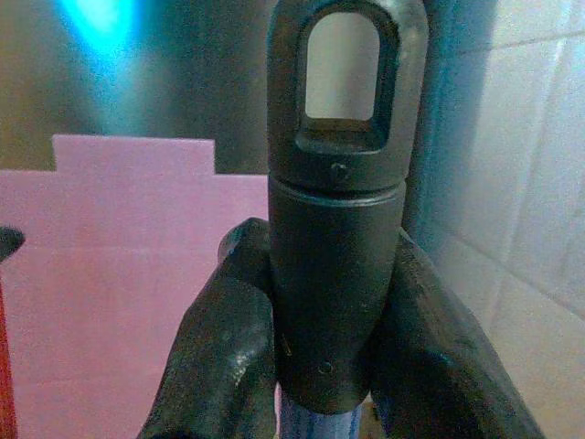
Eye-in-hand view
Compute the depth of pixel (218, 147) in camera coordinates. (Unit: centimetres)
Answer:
Somewhere near 34.4 centimetres.
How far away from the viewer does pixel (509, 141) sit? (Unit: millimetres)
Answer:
367 millimetres, roughly.
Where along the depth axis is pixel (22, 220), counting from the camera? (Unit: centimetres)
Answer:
Its depth is about 33.8 centimetres.
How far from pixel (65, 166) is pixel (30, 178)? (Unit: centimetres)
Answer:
Around 3.2 centimetres.
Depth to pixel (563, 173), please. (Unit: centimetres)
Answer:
Its depth is about 31.1 centimetres.
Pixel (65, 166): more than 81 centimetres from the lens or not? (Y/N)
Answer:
N
